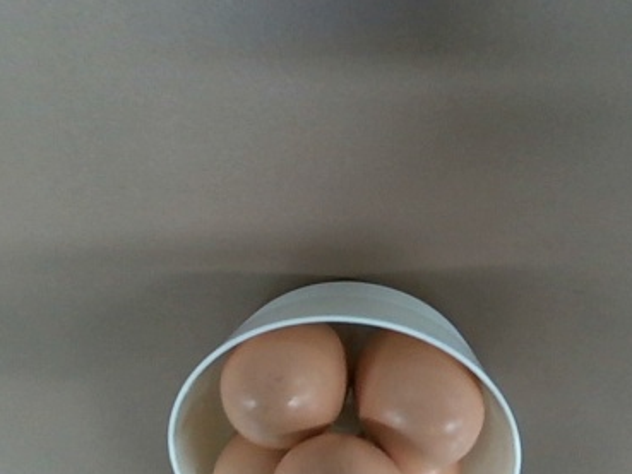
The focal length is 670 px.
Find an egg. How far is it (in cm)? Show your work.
Location: (286, 377)
Endpoints: (224, 403), (347, 372)
Size in the image = √((347 − 224)² + (403 − 372)²) = 127 px
Real size ≈ 4.1 cm
Distance from the camera = focal length × real size ÷ size in the image = 670 × 4.1 ÷ 127 = 21.6 cm
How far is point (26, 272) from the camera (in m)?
0.242
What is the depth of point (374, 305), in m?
0.213
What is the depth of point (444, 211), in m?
0.221
